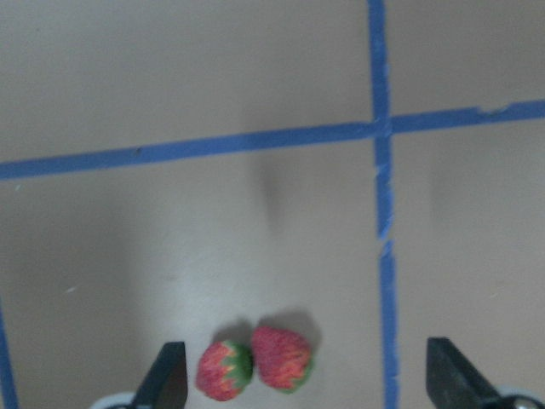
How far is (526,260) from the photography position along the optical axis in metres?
0.23

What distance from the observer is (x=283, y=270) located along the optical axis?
229 millimetres

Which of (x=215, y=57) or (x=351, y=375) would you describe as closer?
(x=215, y=57)

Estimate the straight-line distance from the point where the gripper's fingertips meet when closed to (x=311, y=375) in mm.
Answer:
89

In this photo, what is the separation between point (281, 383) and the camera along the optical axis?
0.21m

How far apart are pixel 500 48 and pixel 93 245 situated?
253 millimetres

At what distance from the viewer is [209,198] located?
0.23 m

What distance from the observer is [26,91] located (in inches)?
8.65

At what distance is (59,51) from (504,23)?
242 mm

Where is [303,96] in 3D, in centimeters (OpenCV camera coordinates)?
(1.6, -6.0, 21.7)

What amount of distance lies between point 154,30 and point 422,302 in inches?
8.47

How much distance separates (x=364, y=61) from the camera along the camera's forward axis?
21.4 centimetres

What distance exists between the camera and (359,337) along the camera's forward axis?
234mm

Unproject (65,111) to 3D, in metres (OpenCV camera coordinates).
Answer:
(-0.117, -0.053, 0.221)

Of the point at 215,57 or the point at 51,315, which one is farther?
the point at 51,315

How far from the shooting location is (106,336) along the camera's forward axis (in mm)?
237

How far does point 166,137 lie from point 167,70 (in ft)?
0.12

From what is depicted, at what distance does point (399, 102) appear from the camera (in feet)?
0.71

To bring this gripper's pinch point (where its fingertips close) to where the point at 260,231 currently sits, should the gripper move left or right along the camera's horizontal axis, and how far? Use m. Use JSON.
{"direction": "left", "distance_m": 0.020}

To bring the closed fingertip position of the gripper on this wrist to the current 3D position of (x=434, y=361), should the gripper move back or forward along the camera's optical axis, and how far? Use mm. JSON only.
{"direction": "back", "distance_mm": 22}

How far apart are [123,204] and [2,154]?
0.242ft

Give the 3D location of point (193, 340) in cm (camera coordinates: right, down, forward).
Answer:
(-4.8, 8.0, 23.6)

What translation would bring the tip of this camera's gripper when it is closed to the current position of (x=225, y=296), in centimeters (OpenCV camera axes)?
(-4.1, -0.5, 7.1)

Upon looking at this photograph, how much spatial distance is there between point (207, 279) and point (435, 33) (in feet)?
0.61

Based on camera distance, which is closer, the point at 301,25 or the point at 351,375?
the point at 301,25
